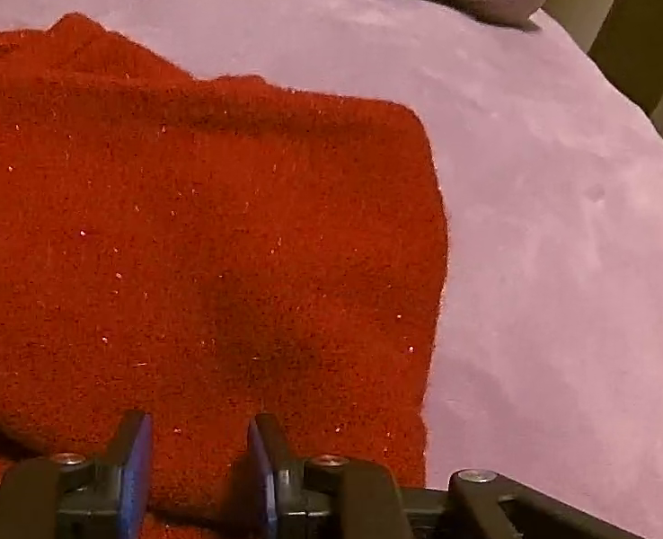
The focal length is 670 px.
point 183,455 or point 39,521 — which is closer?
point 39,521

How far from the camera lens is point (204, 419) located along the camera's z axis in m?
0.16

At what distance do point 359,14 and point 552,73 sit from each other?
242 mm

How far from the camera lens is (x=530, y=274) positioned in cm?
31.0

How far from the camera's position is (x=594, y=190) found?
434 mm

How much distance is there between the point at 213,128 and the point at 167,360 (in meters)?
0.11

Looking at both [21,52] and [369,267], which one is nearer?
[369,267]

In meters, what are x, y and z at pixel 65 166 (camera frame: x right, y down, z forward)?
(-0.087, -0.035, 0.207)

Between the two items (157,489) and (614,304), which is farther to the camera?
(614,304)

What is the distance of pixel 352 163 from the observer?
247 mm

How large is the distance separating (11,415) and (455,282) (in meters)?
0.19

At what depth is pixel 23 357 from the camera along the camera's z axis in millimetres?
147

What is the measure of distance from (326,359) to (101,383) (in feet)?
0.19

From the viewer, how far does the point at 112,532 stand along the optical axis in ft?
0.28

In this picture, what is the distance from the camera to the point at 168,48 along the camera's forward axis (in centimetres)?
37.1

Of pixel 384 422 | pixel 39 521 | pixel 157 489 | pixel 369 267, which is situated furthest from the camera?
pixel 369 267

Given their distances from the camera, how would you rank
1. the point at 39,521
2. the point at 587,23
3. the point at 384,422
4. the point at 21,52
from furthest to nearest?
the point at 587,23, the point at 21,52, the point at 384,422, the point at 39,521

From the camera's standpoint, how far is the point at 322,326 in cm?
18.1

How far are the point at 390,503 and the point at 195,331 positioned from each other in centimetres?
9.9

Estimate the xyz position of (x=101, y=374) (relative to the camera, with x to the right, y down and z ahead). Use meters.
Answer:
(-0.056, 0.026, 0.155)

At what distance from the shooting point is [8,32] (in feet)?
0.94

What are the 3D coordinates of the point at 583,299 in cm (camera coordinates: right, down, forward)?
(12.5, 1.4, 31.3)
